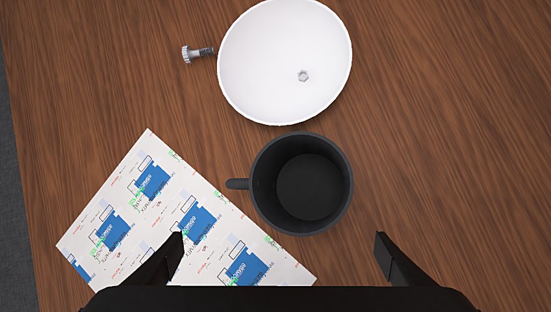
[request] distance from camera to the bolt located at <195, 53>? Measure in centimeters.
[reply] I'd estimate 36.7 cm.
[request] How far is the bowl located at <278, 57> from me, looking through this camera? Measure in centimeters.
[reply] Roughly 35.7 cm.
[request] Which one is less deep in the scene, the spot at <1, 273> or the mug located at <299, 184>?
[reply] It looks like the mug located at <299, 184> is nearer.
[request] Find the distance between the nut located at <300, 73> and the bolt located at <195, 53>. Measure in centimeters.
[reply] It comes to 14.4 cm.
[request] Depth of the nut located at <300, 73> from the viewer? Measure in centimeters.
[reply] Maybe 34.4 cm.
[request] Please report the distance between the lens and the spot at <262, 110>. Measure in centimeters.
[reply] The camera is 33.8 cm from the spot at <262, 110>.
